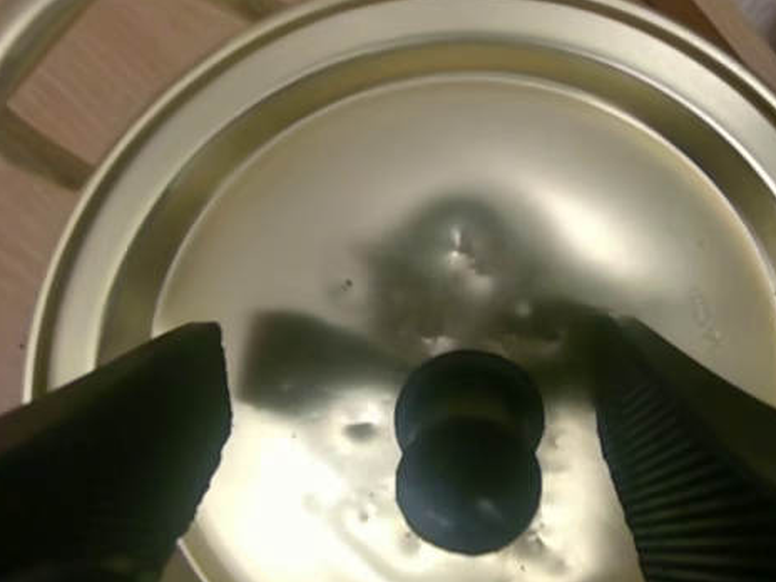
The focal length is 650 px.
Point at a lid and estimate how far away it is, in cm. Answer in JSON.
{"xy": [425, 159], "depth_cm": 12.7}
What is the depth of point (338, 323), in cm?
12.9
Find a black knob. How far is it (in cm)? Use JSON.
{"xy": [469, 422], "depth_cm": 10.2}
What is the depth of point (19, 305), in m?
0.197
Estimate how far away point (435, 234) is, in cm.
12.7
